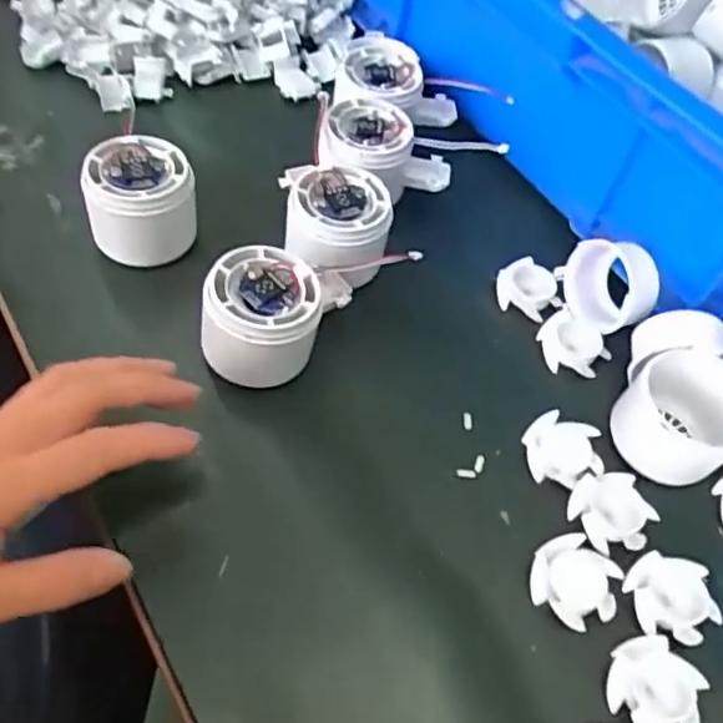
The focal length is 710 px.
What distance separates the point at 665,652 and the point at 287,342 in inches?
8.63

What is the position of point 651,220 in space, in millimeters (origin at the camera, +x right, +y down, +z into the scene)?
(174, -85, 428)

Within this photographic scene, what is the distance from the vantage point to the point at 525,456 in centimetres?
37.7

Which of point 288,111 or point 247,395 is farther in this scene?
point 288,111

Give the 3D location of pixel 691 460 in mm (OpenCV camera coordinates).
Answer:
(171, 51, 370)

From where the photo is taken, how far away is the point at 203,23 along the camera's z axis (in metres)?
0.50

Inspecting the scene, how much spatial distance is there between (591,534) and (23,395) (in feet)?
0.87

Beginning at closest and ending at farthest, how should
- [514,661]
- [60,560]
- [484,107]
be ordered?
1. [60,560]
2. [514,661]
3. [484,107]

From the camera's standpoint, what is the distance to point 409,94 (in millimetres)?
468

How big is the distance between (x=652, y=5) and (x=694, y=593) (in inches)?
18.03

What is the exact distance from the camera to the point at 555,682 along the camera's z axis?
312 millimetres

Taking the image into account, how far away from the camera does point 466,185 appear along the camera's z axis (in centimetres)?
45.7

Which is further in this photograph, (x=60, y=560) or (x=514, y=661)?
(x=514, y=661)

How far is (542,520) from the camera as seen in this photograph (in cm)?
35.5

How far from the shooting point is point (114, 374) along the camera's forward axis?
0.30m

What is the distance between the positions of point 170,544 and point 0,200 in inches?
9.09

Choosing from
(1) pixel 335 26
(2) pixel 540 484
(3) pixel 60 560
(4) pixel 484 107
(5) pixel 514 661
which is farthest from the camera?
(1) pixel 335 26

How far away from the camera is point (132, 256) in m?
0.40

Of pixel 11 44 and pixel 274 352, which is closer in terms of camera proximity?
pixel 274 352

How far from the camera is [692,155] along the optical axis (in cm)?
38.6

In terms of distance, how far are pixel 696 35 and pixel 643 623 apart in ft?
1.37

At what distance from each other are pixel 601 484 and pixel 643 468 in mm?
30

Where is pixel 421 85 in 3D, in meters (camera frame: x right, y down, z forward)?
(0.040, -0.185, 0.478)
